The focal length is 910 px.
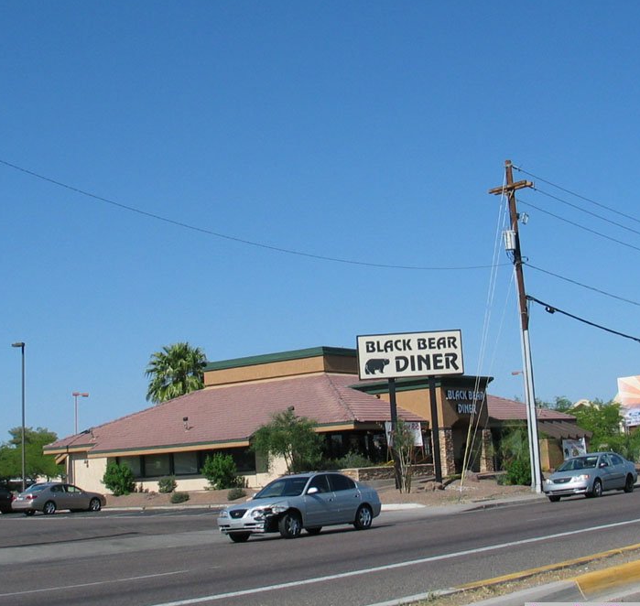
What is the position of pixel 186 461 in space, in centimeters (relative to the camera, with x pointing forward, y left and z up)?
(4804, 706, -840)

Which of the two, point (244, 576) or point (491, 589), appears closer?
point (491, 589)

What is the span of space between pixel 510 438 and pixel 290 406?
11.9m

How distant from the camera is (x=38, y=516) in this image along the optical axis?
40.5 metres

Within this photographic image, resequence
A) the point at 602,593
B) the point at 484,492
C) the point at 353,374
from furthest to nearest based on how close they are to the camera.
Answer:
the point at 353,374, the point at 484,492, the point at 602,593

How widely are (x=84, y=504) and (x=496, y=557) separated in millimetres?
33190

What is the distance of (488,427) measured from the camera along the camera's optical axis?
163 ft

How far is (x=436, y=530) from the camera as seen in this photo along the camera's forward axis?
69.7 feet

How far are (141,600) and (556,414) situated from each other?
169 ft

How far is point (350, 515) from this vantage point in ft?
73.8

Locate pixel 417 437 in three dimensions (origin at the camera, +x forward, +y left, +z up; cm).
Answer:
(4451, -480, -657)

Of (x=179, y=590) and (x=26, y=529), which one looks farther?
(x=26, y=529)

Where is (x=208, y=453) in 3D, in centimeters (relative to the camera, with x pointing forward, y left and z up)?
(4719, 580, -782)

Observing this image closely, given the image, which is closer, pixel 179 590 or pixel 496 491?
pixel 179 590

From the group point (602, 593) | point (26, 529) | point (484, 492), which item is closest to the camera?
point (602, 593)

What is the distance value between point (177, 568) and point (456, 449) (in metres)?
34.6

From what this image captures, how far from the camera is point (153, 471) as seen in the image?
49.5m

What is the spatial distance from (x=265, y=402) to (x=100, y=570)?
32.2 meters

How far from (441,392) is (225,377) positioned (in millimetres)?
14613

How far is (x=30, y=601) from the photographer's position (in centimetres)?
1257

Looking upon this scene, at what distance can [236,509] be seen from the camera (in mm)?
21156

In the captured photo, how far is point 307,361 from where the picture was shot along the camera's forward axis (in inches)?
2032

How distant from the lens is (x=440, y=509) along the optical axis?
102 ft
